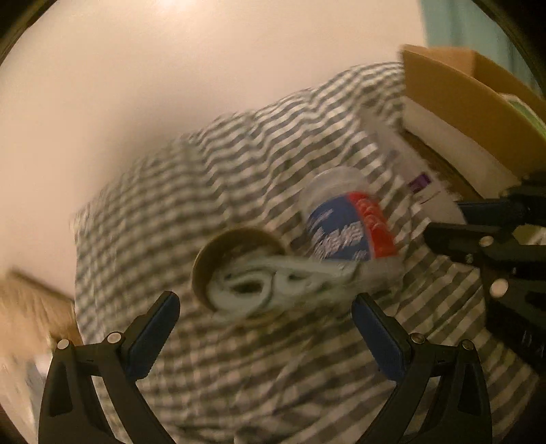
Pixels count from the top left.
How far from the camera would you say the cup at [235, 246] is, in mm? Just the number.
187
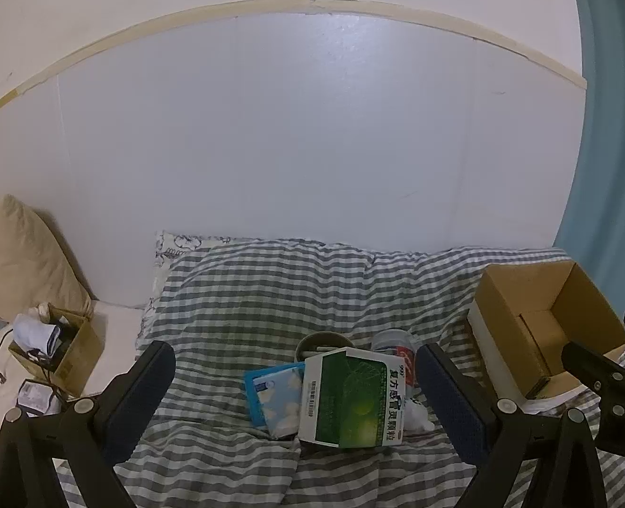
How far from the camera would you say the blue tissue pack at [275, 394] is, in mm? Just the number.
283
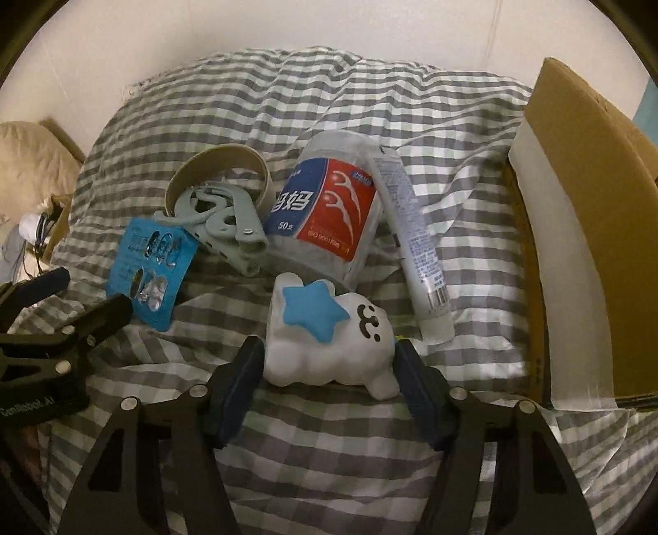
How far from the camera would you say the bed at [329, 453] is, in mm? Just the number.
80
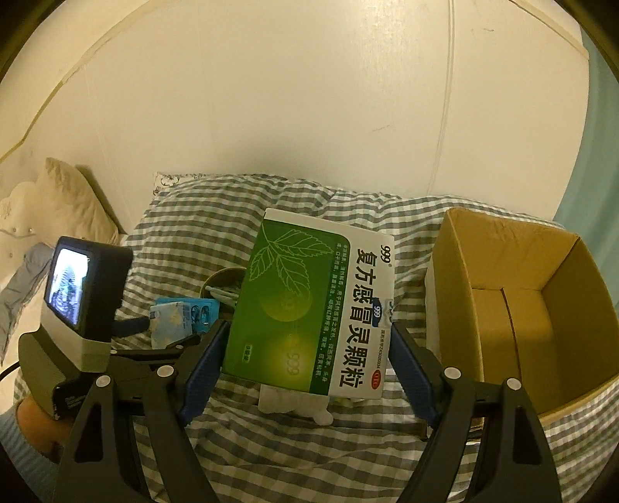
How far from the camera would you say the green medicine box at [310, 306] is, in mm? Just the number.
105
